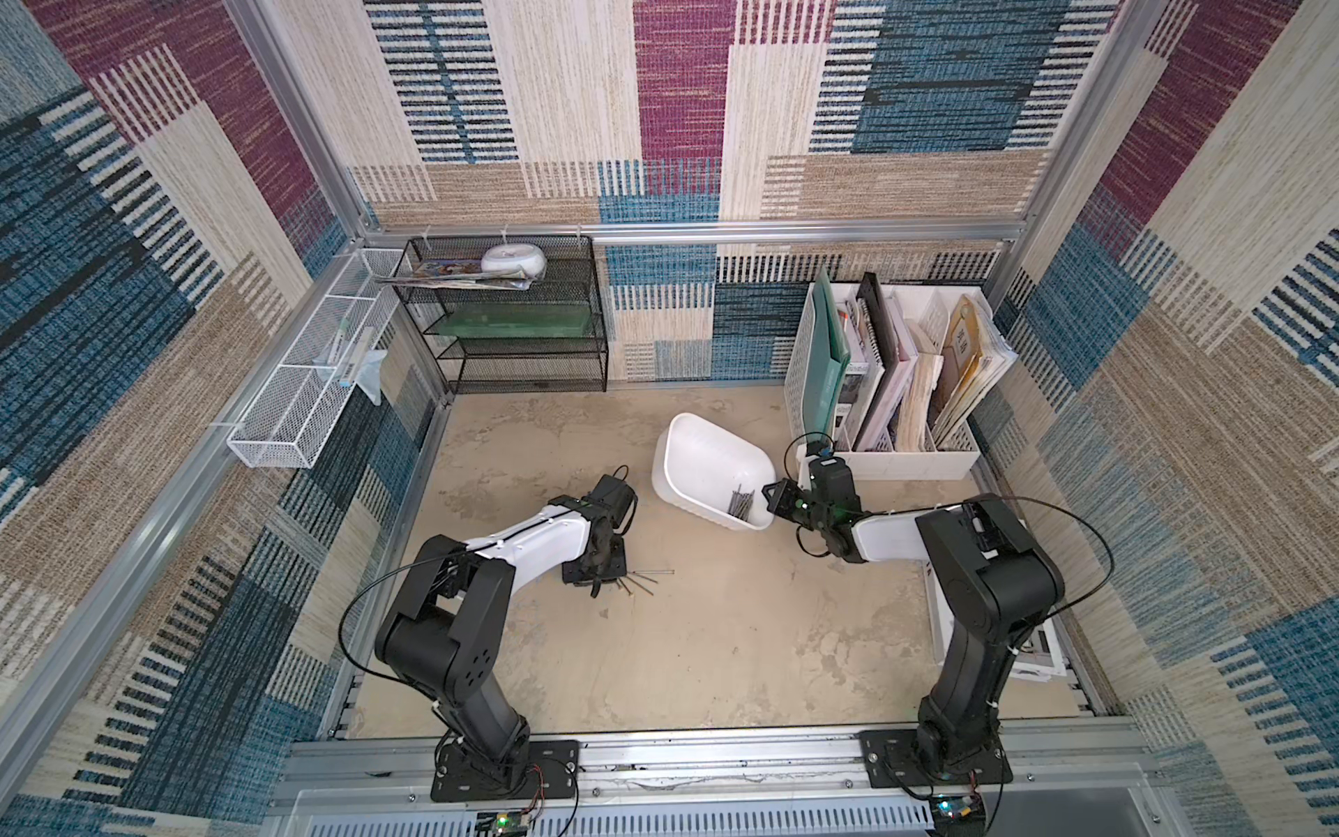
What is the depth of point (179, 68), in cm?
61.3
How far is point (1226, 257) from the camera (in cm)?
63.0
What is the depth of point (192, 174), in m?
0.63
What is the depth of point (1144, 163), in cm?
73.7
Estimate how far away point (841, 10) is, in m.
0.72
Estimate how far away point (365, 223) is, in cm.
92.0
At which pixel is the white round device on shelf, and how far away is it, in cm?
(524, 259), 90.4 cm
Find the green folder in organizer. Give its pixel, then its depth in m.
(827, 353), 0.840 m
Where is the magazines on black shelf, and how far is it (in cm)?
(515, 268), 80.7 cm
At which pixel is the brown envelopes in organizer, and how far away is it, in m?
(978, 357), 0.907 m
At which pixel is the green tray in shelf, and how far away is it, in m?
(519, 321), 0.970 m
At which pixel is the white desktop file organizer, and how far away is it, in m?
(885, 383), 0.869 m
